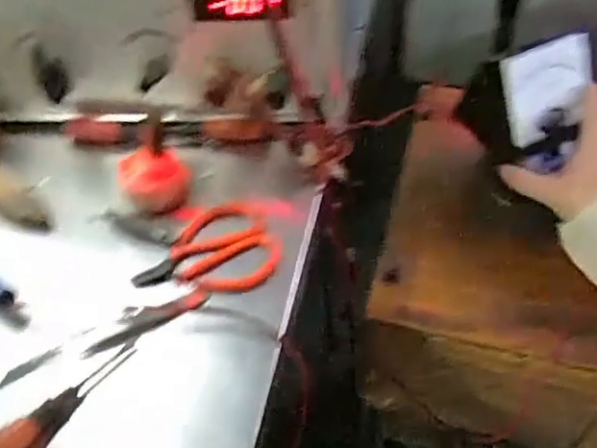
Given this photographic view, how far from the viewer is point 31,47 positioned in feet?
1.67

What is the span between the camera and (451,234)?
57.3 centimetres

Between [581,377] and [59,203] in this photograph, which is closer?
[581,377]

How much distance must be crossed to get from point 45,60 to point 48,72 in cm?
1.3

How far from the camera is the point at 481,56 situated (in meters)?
1.51

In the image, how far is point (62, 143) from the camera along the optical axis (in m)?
0.56

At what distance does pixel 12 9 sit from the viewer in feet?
1.59

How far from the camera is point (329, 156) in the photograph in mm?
490

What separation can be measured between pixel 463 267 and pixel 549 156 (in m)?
0.13

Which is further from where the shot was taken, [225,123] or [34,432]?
[225,123]

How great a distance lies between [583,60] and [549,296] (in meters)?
0.22

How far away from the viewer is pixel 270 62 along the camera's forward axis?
48.9 cm

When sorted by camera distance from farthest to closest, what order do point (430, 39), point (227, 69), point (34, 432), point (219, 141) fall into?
point (430, 39)
point (219, 141)
point (227, 69)
point (34, 432)

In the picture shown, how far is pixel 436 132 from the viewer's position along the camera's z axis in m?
0.70

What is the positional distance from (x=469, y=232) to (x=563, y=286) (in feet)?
0.30

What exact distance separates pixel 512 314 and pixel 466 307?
3.9 cm

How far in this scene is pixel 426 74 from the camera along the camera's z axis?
1.50 metres

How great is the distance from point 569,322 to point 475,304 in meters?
0.08

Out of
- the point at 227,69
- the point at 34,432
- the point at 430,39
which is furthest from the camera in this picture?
the point at 430,39

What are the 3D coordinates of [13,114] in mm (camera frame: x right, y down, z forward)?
(-273, -105, 558)

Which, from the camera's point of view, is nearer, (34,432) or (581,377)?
(34,432)

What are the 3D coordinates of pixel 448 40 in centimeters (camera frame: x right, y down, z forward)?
(35.2, -43.2, 142.8)

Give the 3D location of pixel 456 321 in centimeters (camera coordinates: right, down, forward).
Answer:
(14.0, 8.7, 53.9)
